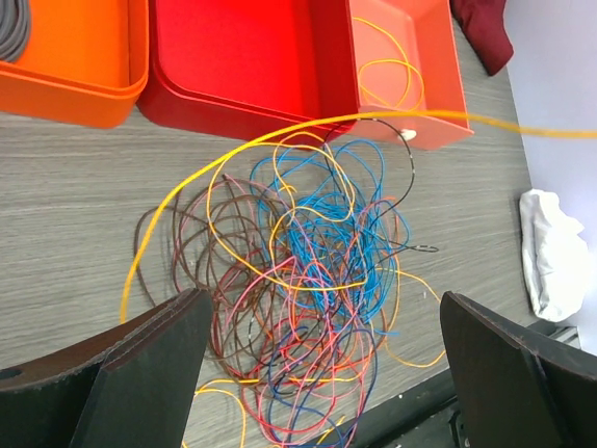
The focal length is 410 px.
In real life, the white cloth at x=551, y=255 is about 208 mm long.
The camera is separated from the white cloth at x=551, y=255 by 632 mm.
